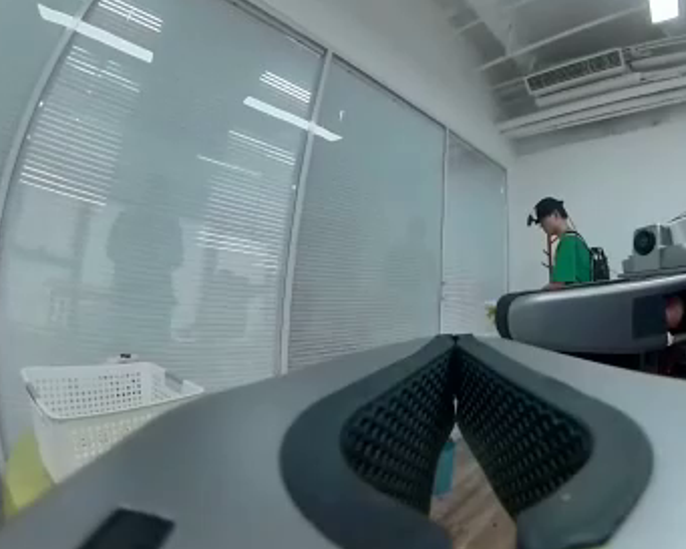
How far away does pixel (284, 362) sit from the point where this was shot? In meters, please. 1.388 m.
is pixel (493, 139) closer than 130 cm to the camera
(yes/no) No.
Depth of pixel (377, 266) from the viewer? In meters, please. 1.641 m.
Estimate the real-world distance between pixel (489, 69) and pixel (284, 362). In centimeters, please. 286.8 cm.
